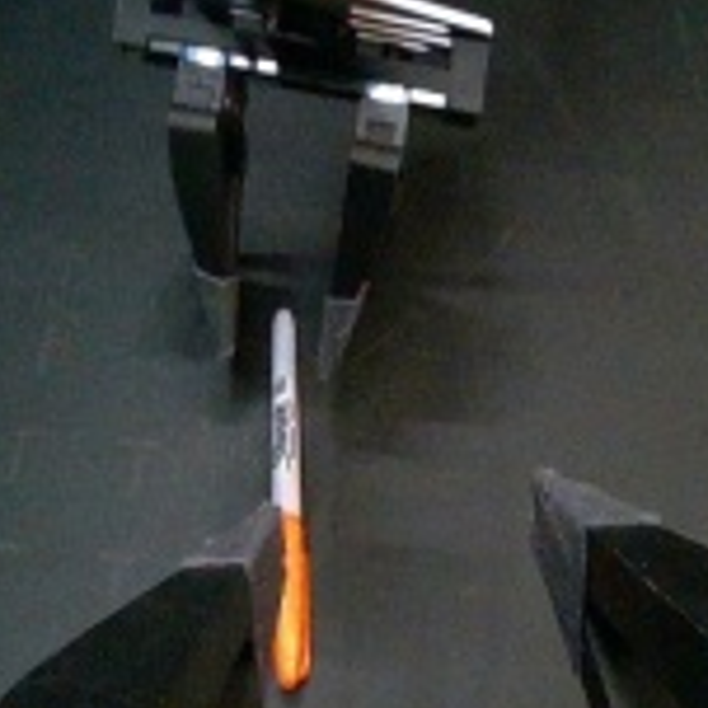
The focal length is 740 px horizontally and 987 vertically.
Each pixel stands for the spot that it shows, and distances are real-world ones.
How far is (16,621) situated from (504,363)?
0.22 m

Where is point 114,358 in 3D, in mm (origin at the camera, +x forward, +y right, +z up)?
(331, -105, -2)

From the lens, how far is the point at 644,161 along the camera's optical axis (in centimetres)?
41.1

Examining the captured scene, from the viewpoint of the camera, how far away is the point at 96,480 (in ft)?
0.99

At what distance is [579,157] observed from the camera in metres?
0.41

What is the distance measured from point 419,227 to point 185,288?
11.8 centimetres

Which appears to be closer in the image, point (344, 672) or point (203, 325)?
point (344, 672)

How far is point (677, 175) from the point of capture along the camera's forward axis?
16.04 inches

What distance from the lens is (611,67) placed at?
0.45m

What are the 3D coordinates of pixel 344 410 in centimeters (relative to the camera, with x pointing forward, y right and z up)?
(32.4, -0.4, -1.9)

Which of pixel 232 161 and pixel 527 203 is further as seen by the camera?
pixel 527 203

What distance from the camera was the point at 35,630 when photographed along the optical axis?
272 mm

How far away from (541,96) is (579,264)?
0.333 feet

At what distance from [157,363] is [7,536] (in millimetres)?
81

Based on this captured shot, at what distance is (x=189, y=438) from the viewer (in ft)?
1.03

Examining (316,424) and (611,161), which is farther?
(611,161)

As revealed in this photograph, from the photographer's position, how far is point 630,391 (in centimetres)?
33.4

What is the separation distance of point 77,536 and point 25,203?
0.487 ft

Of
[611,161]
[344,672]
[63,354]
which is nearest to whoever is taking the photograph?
[344,672]

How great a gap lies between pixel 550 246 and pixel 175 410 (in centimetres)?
19.5

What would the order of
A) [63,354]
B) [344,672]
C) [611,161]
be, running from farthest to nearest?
[611,161] > [63,354] > [344,672]

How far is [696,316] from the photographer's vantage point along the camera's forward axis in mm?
358

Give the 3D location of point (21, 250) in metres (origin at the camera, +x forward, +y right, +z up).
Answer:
(0.360, -0.158, 0.037)
